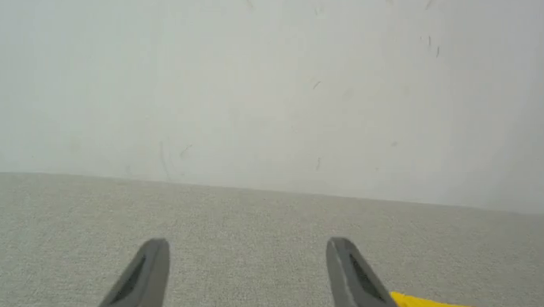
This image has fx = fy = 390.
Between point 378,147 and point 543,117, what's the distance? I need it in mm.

Around 289 mm

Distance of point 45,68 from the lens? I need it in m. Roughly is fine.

Around 0.59 m

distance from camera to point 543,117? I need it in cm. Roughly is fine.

Around 68 cm

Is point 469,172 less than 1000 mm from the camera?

Yes

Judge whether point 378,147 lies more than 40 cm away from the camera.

Yes

